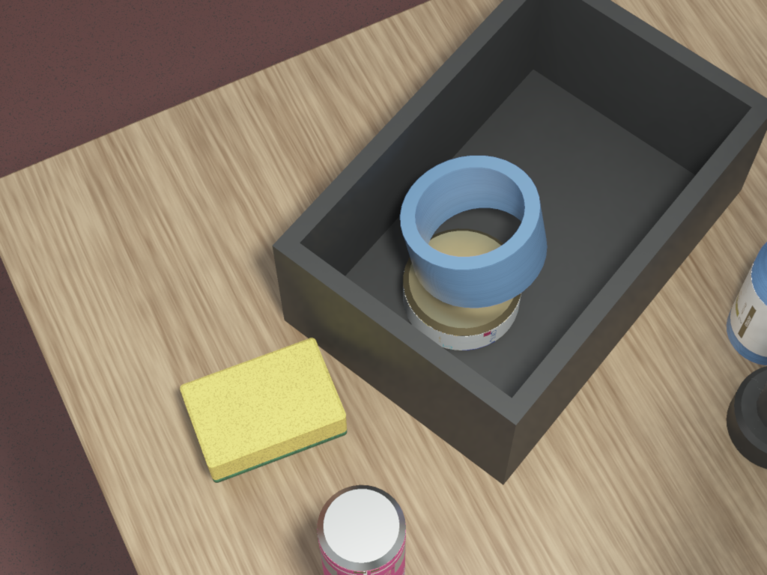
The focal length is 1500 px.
Query: How far is the surface at 695,463 from where the picture was taken? In centimeters, please. Number only.
Result: 104.7
Query: What's the distance to the can seen at 362,533 from the camera position? In centimeters, please. Number only.
Result: 89.0
Query: Which one is farther, camera-wise: the surface at 192,171 or the surface at 303,13?
Result: surface at 303,13
